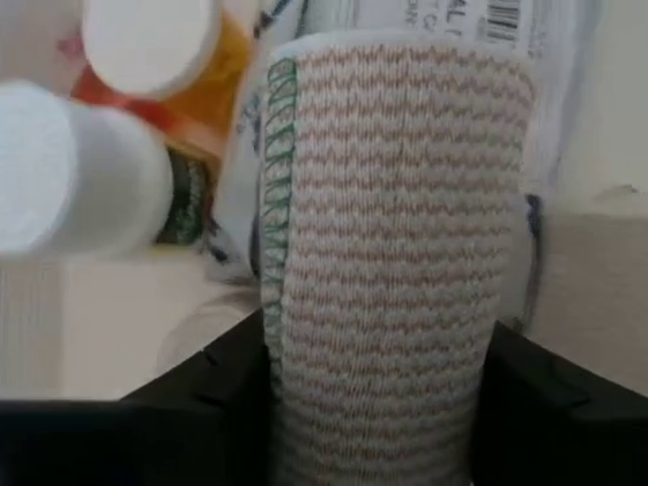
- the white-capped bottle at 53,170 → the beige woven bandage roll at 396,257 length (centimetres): 8.0
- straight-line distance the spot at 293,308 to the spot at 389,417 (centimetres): 2.3
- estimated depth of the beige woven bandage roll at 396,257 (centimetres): 6.4
